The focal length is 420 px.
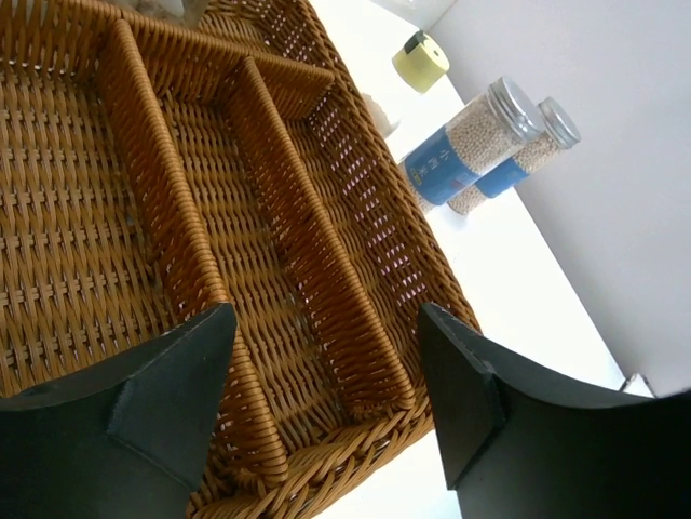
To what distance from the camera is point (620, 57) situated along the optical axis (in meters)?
0.628

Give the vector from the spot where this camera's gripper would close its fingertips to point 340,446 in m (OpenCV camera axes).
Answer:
(0.006, 0.070, 0.051)

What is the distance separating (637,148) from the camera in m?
0.626

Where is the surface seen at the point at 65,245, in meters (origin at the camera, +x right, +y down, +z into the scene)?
(-0.135, -0.010, 0.206)

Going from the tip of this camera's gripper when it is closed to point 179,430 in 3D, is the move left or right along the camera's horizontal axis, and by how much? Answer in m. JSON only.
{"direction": "left", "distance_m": 0.032}

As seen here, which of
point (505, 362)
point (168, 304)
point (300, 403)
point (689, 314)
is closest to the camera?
point (505, 362)

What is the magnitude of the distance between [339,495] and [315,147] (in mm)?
281

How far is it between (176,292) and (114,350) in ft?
0.128

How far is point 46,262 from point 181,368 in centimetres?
14.4

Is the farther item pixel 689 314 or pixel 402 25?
pixel 402 25

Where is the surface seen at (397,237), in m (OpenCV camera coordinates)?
(0.047, -0.022, 0.333)

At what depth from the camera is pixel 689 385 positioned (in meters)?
0.613

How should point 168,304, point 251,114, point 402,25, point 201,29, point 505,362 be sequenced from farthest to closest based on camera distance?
point 402,25 → point 201,29 → point 251,114 → point 168,304 → point 505,362

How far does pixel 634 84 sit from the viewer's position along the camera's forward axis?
0.620m

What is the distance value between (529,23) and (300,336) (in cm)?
72.7

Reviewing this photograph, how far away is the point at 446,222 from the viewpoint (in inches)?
19.34

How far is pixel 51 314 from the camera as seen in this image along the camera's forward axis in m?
0.188

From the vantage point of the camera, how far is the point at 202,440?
0.113 metres

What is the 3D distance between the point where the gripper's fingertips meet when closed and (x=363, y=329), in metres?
0.096

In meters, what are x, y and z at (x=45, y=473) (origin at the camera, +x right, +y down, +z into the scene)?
(-0.040, 0.029, 0.058)

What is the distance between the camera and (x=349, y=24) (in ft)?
1.928

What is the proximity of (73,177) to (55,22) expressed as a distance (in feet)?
0.261

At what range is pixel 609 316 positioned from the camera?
67.2 cm

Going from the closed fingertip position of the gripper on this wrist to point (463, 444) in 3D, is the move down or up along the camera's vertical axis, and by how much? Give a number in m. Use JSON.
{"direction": "down", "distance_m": 0.023}

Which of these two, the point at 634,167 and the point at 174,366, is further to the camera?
the point at 634,167

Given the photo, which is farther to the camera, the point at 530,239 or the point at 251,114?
the point at 530,239

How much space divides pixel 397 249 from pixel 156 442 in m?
0.266
